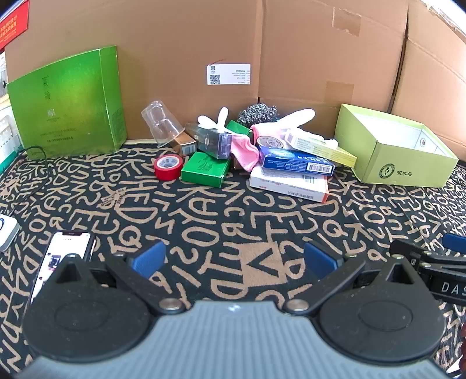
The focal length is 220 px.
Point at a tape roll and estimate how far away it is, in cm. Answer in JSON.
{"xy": [167, 166], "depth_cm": 32.1}
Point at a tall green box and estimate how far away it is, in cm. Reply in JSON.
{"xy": [67, 105], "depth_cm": 29.6}
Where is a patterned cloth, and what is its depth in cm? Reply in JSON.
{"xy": [235, 240], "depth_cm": 24.2}
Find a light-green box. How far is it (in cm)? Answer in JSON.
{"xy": [395, 150], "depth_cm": 28.2}
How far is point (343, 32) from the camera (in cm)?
30.0
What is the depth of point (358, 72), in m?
0.36
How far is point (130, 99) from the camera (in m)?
0.38
